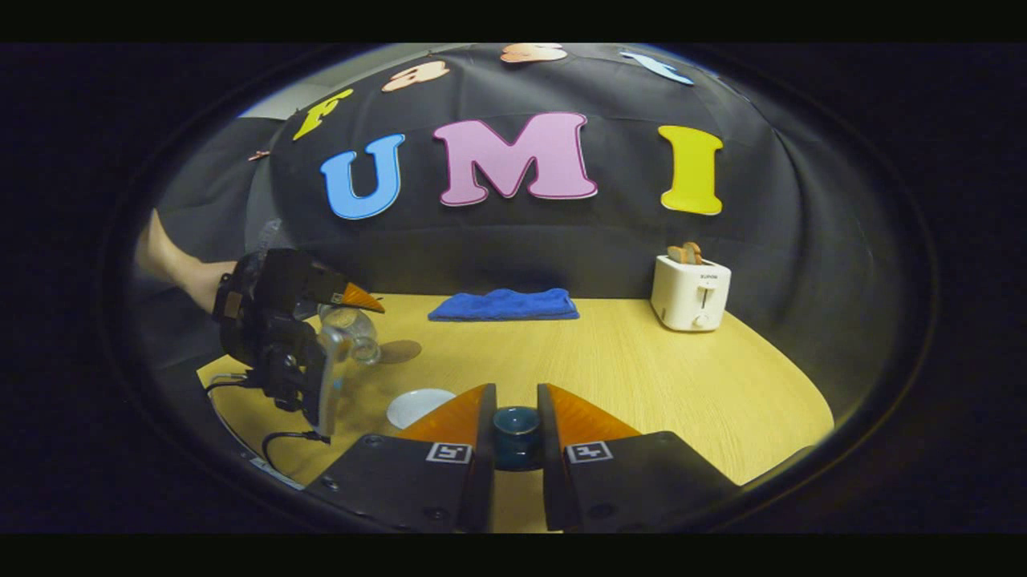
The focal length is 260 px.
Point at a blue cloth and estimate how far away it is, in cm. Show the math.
Position in the image: (504, 305)
Edge pixels: (439, 306), (573, 303)
Span in the image = √((573 - 439)² + (306 - 303)²) = 134 px
Real span ≈ 35.2 cm
Distance = focal length · real span / span in the image = 260 · 35.2 / 134 = 68.3 cm
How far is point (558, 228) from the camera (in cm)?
60.4
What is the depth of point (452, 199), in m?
0.605
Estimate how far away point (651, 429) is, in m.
0.232
